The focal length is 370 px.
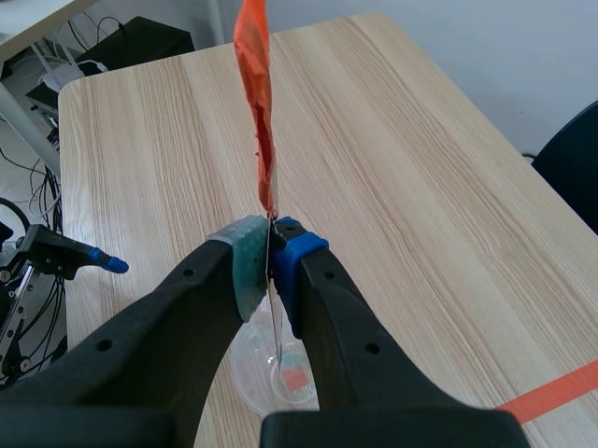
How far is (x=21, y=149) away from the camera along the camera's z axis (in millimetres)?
1591

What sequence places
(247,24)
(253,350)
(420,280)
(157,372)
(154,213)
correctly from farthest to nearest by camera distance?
(154,213) > (420,280) > (253,350) > (247,24) > (157,372)

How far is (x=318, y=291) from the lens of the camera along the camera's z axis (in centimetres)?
8.4

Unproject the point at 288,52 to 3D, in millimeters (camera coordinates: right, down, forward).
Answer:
(-30, -299, 641)

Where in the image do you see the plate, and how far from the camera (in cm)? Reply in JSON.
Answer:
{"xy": [249, 362], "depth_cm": 37.1}

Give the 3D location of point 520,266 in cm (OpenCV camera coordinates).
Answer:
(25.0, 5.2, 42.0)

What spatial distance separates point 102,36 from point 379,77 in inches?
53.58

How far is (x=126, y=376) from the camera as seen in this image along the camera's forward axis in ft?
0.199

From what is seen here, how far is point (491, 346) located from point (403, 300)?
99 mm

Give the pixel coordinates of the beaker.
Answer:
(279, 383)

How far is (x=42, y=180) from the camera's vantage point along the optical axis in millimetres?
1481

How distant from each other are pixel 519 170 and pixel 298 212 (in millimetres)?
310

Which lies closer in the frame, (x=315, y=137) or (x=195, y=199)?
(x=195, y=199)

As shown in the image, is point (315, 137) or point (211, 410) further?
point (315, 137)

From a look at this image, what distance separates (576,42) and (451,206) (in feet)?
1.800

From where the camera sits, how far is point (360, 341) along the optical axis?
68 mm

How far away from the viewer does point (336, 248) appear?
43.8cm

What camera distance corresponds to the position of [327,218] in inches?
18.14

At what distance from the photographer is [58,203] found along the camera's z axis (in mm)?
1163
